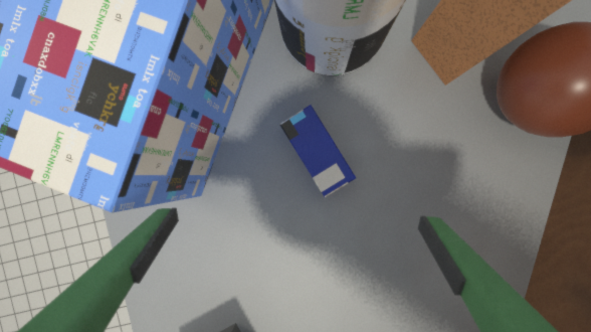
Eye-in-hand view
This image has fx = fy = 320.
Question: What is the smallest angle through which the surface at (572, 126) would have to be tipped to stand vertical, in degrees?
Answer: 26 degrees.

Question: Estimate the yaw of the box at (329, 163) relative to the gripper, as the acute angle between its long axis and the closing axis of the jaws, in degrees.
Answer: 57 degrees.

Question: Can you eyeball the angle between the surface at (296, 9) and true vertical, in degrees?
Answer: 0 degrees.

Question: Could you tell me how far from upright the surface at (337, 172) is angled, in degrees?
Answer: 90 degrees.

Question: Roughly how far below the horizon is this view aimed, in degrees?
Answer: 87 degrees.

